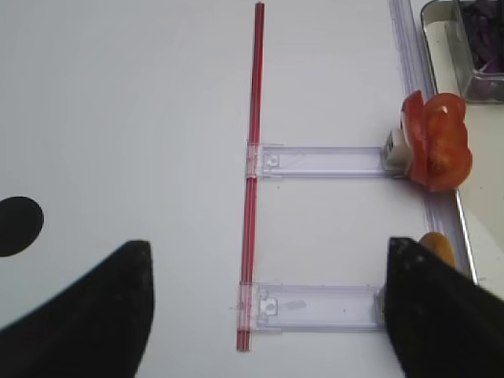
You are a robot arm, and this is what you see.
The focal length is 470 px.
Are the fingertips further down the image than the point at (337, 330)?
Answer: no
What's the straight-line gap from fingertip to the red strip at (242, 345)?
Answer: 28.4 cm
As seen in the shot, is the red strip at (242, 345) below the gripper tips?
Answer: yes
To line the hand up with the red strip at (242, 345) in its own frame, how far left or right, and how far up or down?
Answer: left 1.8 cm, down 20.4 cm
